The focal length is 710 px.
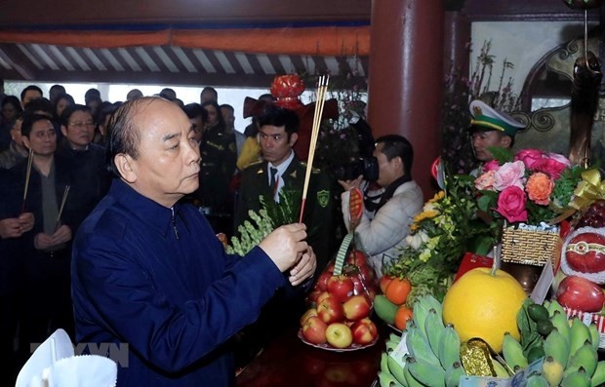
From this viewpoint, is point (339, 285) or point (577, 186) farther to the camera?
point (339, 285)

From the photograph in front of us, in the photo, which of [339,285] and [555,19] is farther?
[555,19]

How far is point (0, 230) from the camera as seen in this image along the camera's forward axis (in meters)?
3.02

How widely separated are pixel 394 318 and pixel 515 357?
2.77 feet

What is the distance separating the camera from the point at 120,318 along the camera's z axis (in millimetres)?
1228

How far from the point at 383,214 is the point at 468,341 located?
181 cm

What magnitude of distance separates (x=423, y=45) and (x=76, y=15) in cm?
442

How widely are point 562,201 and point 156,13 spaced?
585 centimetres

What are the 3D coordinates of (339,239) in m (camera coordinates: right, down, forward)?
(0.21, 0.26, 4.06)

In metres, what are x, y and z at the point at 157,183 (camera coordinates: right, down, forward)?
(-0.27, -0.02, 1.34)

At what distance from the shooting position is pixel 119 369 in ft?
4.42

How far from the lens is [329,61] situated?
677 centimetres

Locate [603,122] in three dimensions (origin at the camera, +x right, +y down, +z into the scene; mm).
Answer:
(1332, -315, 3133)

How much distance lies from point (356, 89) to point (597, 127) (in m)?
1.69

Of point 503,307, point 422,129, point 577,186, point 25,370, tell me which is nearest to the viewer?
point 25,370

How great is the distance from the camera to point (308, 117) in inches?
143

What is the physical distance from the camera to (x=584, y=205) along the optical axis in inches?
61.6

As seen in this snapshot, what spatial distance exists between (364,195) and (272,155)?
1.59ft

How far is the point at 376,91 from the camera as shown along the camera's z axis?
4102 mm

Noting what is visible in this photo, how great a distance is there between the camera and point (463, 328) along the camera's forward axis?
1.19m

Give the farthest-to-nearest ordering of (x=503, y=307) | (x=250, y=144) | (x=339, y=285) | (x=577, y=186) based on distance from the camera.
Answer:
(x=250, y=144)
(x=339, y=285)
(x=577, y=186)
(x=503, y=307)

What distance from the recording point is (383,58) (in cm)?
407
